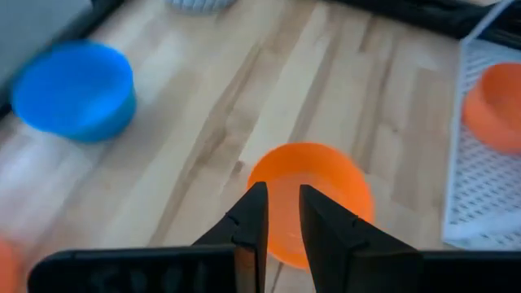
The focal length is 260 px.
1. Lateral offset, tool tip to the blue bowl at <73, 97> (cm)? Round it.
Left: 24 cm.
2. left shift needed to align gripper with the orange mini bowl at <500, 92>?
No.
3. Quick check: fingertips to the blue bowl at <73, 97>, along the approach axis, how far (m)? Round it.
Around 0.22 m.
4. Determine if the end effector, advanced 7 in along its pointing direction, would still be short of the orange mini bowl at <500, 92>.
Yes.
